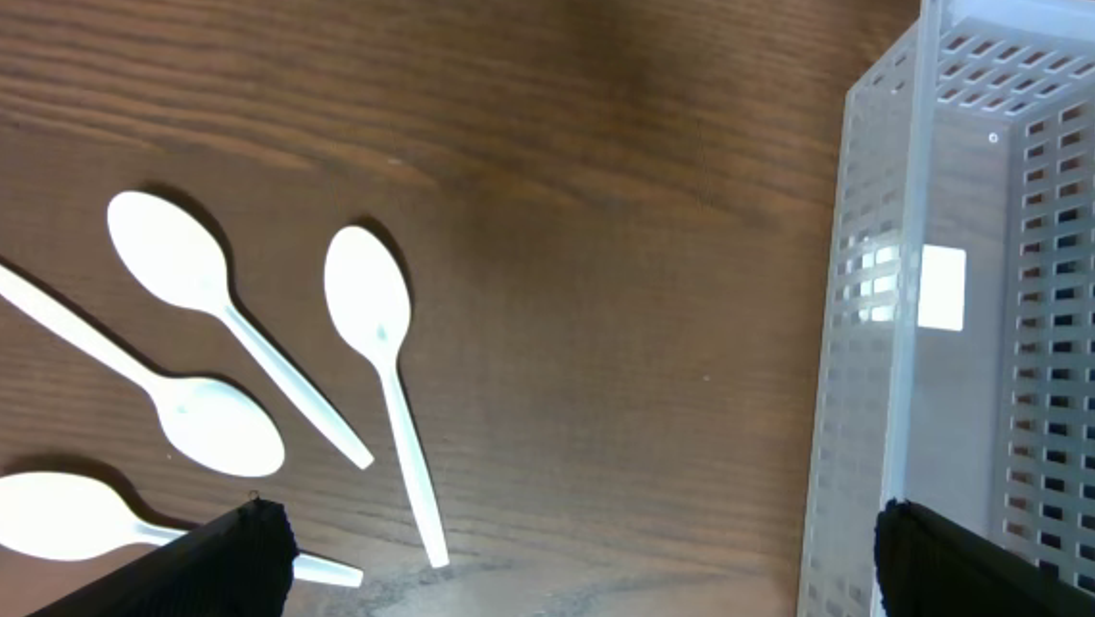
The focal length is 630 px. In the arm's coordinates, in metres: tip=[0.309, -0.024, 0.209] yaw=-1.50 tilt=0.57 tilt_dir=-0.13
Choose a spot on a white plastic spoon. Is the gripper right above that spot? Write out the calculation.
White plastic spoon: pixel (170, 248)
Going straight down, the gripper lands at: (517, 426)
Offset right in the image ≈ -0.167 m
Offset up in the image ≈ 0.083 m
Image right, in the arm's axes = (cos(yaw), sin(yaw)) = (cos(-1.50), sin(-1.50)) = (0.071, -0.997)
Image up, in the arm's axes = (-sin(yaw), cos(yaw)) = (0.997, 0.071)
Move = offset right * image right + offset up * image up = -0.167 * (0.071, -0.997) + 0.083 * (0.997, 0.071) = (0.071, 0.172) m
New position = tip + move = (0.309, -0.024) + (0.071, 0.172) = (0.380, 0.148) m
Length of the move = sqrt(0.071^2 + 0.172^2) = 0.186 m
Lined up (within 0.02 m)? 0.186 >= 0.02, so no
